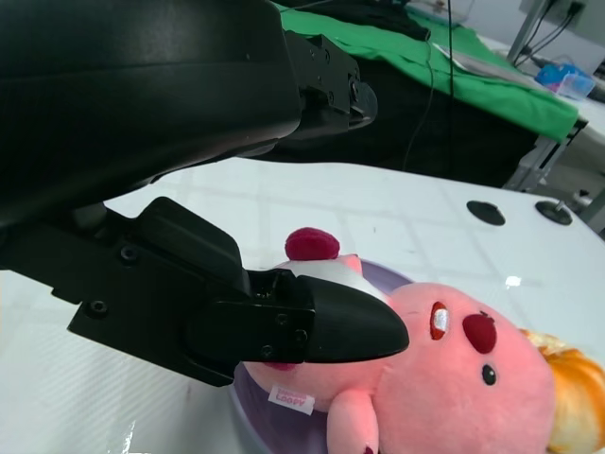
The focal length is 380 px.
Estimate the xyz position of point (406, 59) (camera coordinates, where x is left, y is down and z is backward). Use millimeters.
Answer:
(-201, -340, -755)

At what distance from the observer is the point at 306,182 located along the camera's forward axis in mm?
489

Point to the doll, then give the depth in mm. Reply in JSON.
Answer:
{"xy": [454, 379], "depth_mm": 184}

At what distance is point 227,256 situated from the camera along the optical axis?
0.103 meters

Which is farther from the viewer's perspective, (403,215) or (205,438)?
(403,215)

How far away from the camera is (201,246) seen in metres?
0.098

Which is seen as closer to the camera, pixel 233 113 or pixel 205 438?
pixel 233 113

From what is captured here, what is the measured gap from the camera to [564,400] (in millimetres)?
266

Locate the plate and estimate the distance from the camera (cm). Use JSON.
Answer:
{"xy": [256, 430], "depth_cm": 21.6}

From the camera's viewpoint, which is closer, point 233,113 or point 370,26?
point 233,113

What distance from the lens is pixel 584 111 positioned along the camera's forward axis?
0.997 m

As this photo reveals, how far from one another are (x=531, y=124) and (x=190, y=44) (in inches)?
35.80

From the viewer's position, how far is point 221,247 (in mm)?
104

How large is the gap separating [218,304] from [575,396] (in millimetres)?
295

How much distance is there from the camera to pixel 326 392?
18.3 centimetres

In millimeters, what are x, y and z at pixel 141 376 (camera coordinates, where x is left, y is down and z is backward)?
(110, 99, -246)

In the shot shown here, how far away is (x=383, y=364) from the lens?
189 millimetres

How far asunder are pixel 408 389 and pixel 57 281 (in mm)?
164
